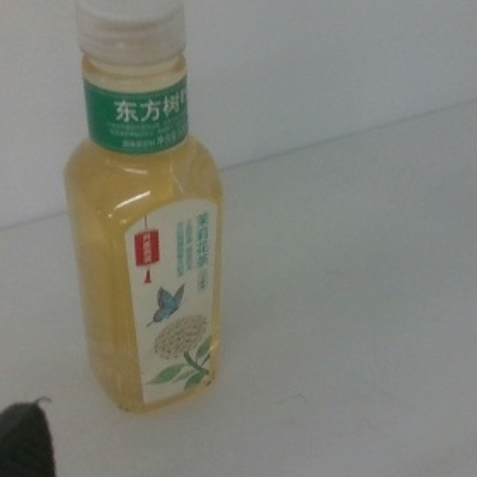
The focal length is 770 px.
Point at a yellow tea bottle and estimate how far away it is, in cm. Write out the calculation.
Position in the image: (147, 224)
Opposite edges: (68, 204), (220, 182)
Span in the image = √((220 − 68)² + (204 − 182)²) = 154 px
Physical span ≈ 6.6 cm
Depth = focal length × physical span ÷ span in the image = 770 × 6.6 ÷ 154 = 33.0 cm
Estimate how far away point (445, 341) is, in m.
0.449
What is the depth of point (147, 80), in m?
0.294
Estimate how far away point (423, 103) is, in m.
0.656
